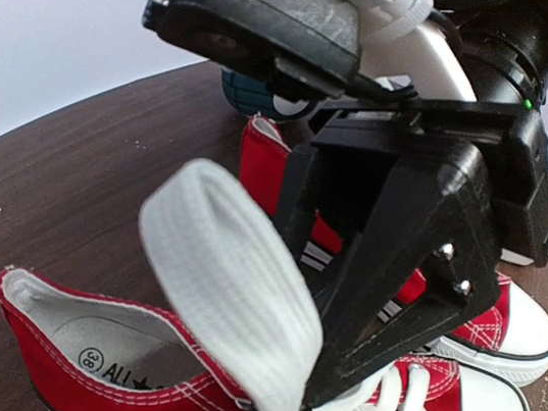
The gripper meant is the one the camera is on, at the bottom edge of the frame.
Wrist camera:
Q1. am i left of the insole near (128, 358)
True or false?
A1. False

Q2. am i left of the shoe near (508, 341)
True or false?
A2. True

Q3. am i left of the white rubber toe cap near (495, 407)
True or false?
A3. True

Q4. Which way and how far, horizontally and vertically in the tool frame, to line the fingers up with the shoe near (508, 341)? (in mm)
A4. right 128; down 34

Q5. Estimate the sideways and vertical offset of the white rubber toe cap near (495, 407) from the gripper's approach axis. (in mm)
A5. right 101; down 40

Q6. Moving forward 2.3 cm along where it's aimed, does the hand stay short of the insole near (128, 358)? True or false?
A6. True

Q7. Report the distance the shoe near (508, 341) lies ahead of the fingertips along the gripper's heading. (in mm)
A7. 53

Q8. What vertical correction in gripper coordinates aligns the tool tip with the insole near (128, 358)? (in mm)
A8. down 24

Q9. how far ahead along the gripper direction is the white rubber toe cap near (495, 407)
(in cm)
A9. 1.5

